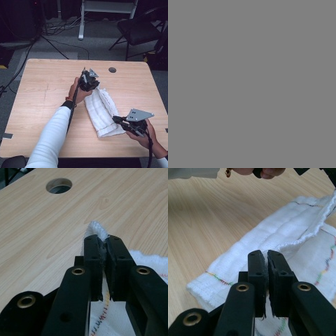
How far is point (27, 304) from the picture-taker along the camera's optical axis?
0.199 ft

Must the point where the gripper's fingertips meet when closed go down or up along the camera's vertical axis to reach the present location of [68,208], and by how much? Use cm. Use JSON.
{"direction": "up", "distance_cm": 6.8}

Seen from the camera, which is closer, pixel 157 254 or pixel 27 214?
pixel 157 254

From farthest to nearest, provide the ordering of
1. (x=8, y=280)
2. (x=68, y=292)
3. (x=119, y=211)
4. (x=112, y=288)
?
1. (x=119, y=211)
2. (x=8, y=280)
3. (x=112, y=288)
4. (x=68, y=292)

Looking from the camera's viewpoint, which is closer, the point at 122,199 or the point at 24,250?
the point at 24,250

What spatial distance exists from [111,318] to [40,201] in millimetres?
220

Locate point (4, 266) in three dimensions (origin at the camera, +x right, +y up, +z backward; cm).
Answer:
(-10.3, -1.9, -20.1)

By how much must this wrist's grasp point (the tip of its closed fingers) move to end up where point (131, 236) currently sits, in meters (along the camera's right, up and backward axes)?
(0.058, 0.017, -0.103)

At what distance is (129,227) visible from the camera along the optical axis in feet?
0.720

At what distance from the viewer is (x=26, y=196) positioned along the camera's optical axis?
27.7 centimetres

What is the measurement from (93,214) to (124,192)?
0.075 metres

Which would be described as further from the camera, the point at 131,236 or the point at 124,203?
the point at 124,203

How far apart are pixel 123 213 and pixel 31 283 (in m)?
0.167

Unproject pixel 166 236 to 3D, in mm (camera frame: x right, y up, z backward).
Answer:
(115, 21, -206)

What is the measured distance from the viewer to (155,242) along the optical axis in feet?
0.664

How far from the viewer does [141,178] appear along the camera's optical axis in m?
0.282

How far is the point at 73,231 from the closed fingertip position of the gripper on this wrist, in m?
0.122

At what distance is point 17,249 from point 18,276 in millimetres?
43

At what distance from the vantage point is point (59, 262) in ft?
0.648

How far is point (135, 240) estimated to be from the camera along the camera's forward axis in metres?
0.207

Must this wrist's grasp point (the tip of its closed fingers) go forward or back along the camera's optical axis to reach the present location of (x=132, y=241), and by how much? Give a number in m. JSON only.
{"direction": "forward", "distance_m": 0.099}

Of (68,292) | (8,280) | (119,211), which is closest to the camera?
(68,292)

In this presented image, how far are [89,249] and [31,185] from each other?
256 millimetres

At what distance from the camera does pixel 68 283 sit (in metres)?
0.067

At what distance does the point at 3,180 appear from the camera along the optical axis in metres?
1.527

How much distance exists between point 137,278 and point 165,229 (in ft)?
0.582

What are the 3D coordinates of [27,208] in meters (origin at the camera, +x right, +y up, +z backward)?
(-0.094, 0.074, -0.259)
